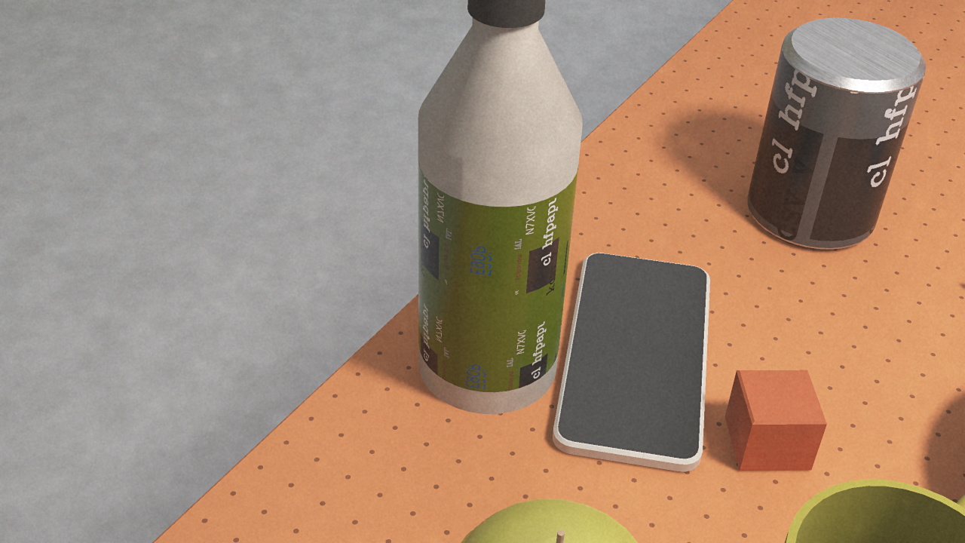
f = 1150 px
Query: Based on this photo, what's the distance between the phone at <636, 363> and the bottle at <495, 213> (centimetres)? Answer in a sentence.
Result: I'd say 13.7 cm.
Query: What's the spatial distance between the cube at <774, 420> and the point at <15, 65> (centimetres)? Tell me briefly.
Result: Close to 215.9 cm.
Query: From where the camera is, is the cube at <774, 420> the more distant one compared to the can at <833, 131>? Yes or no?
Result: No
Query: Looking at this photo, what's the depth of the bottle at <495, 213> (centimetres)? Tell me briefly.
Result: Roughly 46.7 cm.
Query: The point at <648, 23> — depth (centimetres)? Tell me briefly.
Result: Somewhere near 254.2 cm.
